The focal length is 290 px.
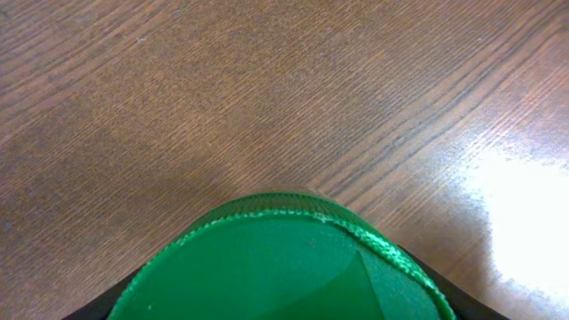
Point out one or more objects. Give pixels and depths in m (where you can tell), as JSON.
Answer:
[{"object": "lid", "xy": [284, 267]}, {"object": "table", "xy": [222, 89], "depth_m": 0.186}]

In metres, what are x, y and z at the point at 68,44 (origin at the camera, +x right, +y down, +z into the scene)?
(-0.135, -0.074, 0.179)

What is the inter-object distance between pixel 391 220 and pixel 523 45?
0.519 feet

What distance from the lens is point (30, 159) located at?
0.571 feet

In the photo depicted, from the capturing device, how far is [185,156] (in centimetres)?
18.2

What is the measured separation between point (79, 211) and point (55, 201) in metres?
0.015

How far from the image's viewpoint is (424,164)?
0.194m

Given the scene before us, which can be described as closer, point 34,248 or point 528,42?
point 34,248

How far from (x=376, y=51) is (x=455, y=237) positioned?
138 mm

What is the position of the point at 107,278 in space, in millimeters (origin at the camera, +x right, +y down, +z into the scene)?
(-108, 72, 174)

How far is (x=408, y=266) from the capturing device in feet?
0.265

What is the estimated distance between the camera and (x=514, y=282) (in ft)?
0.643

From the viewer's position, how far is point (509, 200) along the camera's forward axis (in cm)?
19.8

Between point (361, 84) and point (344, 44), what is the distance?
2.9 centimetres

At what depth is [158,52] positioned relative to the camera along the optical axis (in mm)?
184

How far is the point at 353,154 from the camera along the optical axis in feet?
0.625

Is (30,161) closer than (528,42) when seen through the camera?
Yes
